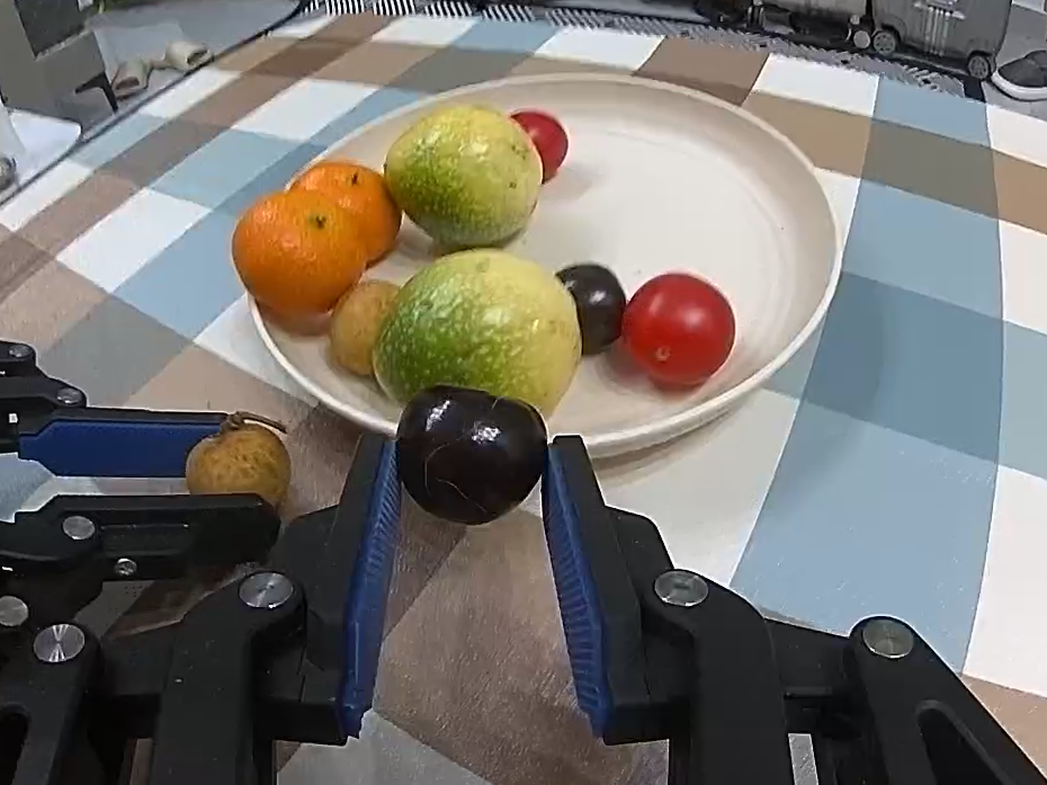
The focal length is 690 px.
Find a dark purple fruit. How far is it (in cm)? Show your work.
Position in the image: (470, 449)
Edges: (452, 520), (484, 392)
Size in the image = √((484 - 452)² + (520 - 392)²) = 132 px
Physical size ≈ 2.3 cm
Distance = focal length · physical size / size in the image = 690 · 2.3 / 132 = 12.0 cm
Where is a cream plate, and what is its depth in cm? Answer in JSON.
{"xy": [670, 176], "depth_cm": 26.2}
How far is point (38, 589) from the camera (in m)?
0.103
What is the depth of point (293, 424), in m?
0.205
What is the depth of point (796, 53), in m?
1.364
